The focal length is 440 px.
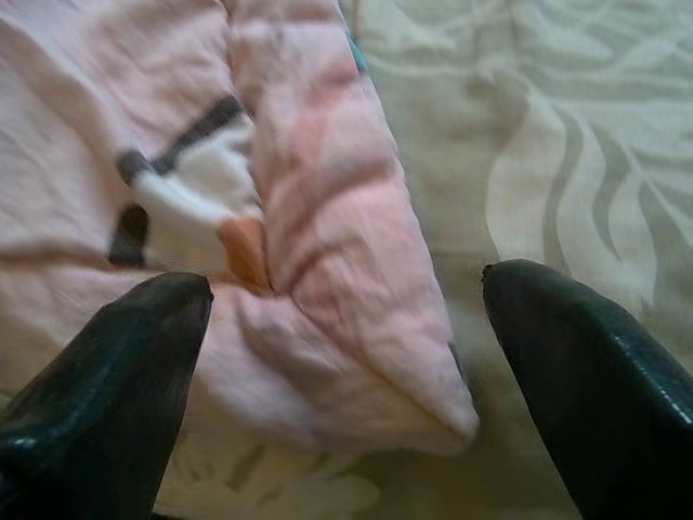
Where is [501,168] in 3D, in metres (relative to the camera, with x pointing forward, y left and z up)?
(0.132, -0.048, 0.026)

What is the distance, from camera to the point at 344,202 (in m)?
0.119

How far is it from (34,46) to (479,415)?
0.175 m

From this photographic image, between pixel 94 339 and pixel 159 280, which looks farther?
pixel 159 280

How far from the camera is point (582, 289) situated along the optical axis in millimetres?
77

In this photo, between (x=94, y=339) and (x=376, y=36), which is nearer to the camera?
(x=94, y=339)

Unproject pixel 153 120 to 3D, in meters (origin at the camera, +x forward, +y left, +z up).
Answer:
(0.140, 0.062, 0.043)

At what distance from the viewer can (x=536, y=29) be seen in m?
0.152

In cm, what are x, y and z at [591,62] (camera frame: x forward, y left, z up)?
(14.6, -8.4, 6.5)

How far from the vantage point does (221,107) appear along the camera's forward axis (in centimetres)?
14.2

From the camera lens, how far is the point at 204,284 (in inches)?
3.87

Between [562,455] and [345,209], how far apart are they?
7.4 centimetres

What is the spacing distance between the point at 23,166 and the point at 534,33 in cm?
17.2

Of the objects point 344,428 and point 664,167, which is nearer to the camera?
point 344,428

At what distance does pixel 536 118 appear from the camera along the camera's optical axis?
0.454 feet

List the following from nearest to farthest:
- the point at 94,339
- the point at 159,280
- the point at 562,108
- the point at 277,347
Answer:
the point at 94,339
the point at 159,280
the point at 277,347
the point at 562,108

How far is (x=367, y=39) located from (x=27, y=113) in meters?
0.113

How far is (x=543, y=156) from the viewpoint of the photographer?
13.3 cm

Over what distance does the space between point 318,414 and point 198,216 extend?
0.216 feet

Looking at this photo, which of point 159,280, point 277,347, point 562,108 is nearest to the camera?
point 159,280

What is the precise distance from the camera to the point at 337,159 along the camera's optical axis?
0.124 meters

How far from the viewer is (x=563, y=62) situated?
0.146m

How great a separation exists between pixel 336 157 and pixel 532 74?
0.077 metres
